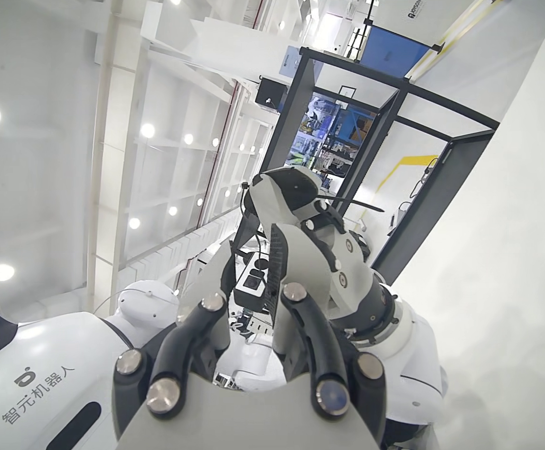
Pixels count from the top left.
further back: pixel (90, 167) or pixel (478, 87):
Pixel (90, 167).
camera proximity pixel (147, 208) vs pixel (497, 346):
Pixel (497, 346).
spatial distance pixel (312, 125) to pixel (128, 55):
268cm.
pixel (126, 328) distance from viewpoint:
38cm.
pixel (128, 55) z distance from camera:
240cm.
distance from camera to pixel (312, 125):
377cm.
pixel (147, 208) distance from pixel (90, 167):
103cm.
